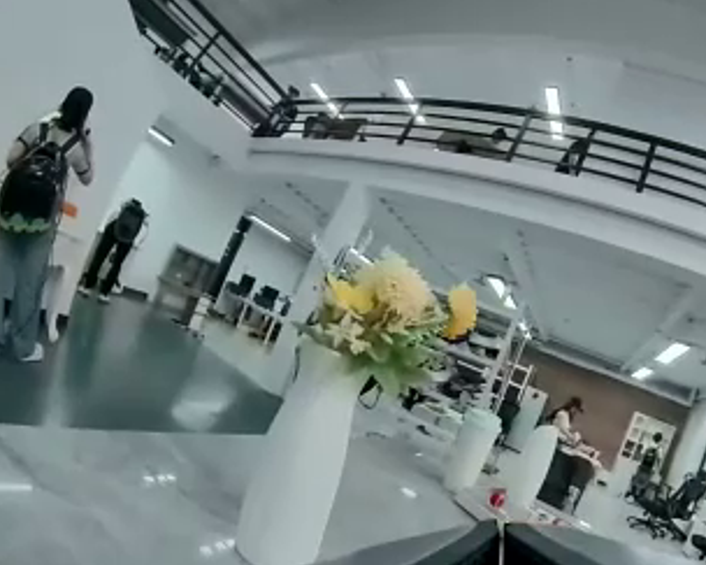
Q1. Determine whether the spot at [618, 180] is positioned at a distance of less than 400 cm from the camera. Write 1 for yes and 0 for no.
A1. 1

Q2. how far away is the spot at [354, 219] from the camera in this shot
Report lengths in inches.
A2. About 150.5 in

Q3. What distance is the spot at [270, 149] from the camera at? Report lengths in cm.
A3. About 506.1 cm

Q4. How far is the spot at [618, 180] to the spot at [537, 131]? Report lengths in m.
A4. About 1.031 m

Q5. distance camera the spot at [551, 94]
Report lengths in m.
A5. About 4.886 m

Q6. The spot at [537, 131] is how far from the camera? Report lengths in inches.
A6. About 126.8 in

